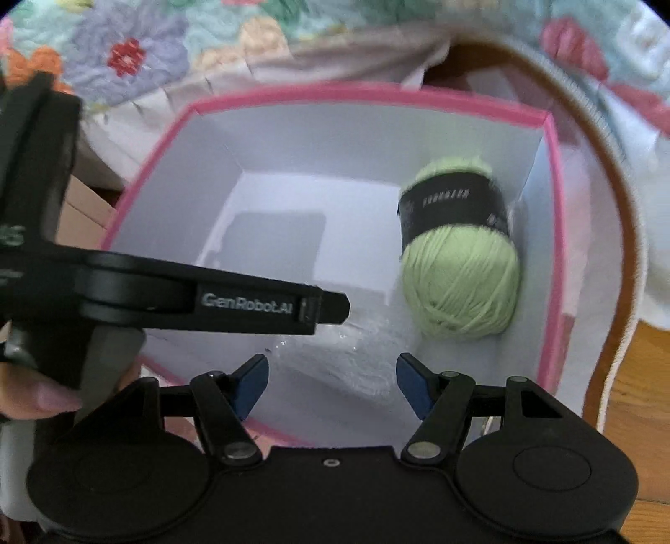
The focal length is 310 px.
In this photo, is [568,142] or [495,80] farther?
[495,80]

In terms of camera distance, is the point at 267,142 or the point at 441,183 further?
the point at 267,142

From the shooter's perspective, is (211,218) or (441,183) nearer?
(441,183)

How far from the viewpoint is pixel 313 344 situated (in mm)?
221

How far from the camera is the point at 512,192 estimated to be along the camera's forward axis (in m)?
0.196

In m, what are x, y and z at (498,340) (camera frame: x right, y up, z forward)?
(0.110, -0.035, 0.188)

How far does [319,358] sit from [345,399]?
1.38 inches

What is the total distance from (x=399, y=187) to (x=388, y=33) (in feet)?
0.430

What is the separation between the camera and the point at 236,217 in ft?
0.968

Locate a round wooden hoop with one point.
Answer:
[628,234]

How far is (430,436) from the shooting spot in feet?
0.202

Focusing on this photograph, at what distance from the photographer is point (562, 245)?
0.109 metres

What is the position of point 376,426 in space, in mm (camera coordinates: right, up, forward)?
(29, -94, 198)

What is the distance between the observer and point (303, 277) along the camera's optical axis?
254mm

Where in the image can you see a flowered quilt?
(138, 46)

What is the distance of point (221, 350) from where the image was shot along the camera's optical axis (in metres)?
0.250

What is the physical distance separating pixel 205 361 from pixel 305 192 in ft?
0.577

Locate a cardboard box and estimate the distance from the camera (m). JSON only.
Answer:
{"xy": [84, 214], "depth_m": 0.301}

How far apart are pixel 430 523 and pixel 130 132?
1.351ft

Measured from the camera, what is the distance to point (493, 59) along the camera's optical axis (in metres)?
0.158
